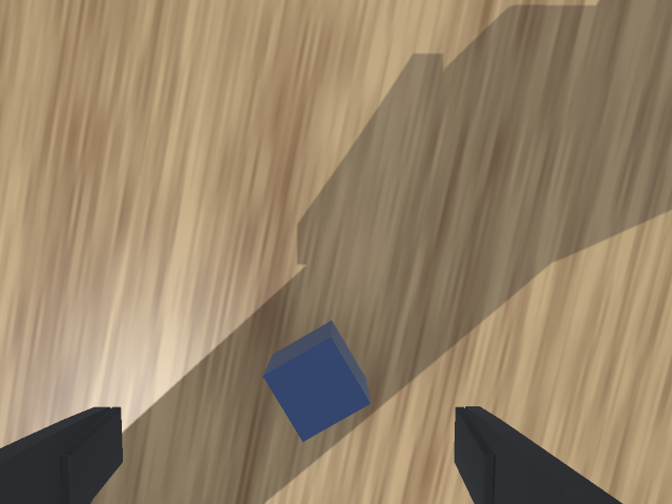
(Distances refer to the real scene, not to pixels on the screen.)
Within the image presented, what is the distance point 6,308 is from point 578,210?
0.850 ft

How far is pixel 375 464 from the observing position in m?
0.236

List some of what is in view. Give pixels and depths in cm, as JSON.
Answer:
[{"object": "block", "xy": [317, 381], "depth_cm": 20.1}]

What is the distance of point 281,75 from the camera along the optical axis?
0.728 feet

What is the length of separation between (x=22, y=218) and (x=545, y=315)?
23.7cm

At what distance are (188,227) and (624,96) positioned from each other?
199 millimetres

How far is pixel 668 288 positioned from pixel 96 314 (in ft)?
0.843

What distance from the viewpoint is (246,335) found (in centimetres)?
23.1

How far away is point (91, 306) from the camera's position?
23.0 cm

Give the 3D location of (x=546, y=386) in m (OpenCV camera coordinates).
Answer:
(0.096, 0.061, 0.233)

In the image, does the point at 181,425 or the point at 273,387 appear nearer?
the point at 273,387

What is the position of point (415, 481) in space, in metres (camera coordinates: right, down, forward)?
(0.037, 0.106, 0.237)

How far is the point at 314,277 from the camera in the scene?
0.751 ft

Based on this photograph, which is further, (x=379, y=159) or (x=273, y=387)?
(x=379, y=159)

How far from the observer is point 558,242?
227 mm

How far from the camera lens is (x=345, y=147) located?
0.736 ft

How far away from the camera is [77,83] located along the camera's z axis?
222 mm

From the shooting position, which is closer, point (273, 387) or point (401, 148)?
point (273, 387)
